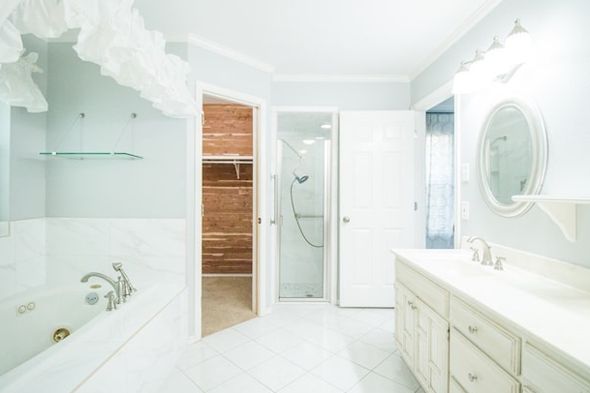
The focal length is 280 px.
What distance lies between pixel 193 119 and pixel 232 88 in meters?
0.51

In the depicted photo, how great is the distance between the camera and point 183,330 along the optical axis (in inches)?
85.1

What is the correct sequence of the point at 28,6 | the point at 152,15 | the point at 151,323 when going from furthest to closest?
1. the point at 152,15
2. the point at 151,323
3. the point at 28,6

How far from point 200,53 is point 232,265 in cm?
285

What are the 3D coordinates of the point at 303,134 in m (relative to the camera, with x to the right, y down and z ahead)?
(0.10, -0.74, 3.28)

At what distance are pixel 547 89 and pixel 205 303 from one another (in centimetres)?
333

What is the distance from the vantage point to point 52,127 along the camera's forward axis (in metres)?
2.22

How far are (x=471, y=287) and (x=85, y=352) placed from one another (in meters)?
1.73

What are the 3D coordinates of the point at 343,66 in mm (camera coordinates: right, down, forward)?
(485, -1313, 2779)

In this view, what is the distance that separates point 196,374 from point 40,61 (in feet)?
8.82

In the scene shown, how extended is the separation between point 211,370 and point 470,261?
188 cm

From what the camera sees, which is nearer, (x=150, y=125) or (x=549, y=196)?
(x=549, y=196)

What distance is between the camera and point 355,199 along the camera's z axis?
116 inches

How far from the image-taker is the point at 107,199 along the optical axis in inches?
88.4

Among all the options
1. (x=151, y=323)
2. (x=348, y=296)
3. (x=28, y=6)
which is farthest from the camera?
(x=348, y=296)

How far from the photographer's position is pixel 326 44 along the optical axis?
7.79 ft

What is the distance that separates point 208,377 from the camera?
187cm

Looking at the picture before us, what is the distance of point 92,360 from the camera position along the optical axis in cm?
114

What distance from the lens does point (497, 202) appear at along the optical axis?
179cm

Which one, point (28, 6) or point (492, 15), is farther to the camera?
point (492, 15)

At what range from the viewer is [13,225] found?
6.50ft

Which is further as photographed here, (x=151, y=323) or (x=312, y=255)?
(x=312, y=255)

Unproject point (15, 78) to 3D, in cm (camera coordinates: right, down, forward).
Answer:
(-179, -76, 174)
